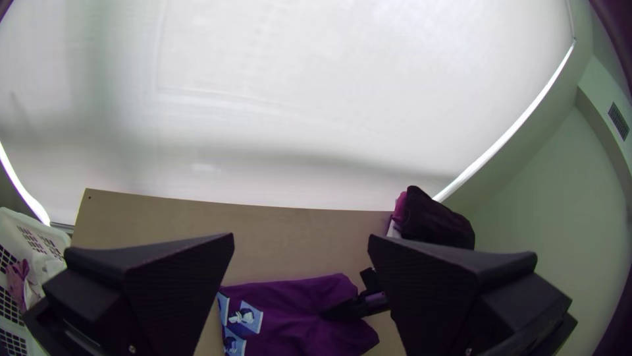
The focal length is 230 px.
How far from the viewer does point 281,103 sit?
1.444ft

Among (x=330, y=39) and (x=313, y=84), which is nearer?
(x=330, y=39)

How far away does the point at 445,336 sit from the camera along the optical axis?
4.7cm

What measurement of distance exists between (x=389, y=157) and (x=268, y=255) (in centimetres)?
46.8

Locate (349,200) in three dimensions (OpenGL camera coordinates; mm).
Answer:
(186, -67, -836)

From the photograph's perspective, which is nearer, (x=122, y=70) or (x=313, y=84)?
(x=122, y=70)

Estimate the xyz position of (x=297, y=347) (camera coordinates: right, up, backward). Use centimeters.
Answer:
(-0.6, -32.0, -35.5)

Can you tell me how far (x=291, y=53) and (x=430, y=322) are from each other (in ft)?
1.331

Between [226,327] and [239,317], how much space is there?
33mm

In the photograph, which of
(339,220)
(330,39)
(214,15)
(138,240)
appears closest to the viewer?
(214,15)

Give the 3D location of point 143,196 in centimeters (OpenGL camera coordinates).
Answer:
(-37.5, -3.5, -44.9)

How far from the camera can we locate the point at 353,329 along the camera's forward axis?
40.7 centimetres

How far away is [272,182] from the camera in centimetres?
64.5

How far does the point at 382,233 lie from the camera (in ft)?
2.275

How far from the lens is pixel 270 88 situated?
40.3 centimetres

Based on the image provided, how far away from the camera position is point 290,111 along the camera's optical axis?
46.0 centimetres

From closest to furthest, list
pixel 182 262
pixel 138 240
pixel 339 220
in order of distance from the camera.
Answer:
1. pixel 182 262
2. pixel 138 240
3. pixel 339 220

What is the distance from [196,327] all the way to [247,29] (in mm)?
379

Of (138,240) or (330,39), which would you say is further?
(138,240)

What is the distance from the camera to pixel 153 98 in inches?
13.50

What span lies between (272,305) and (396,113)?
53.1cm

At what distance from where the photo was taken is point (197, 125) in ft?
1.407
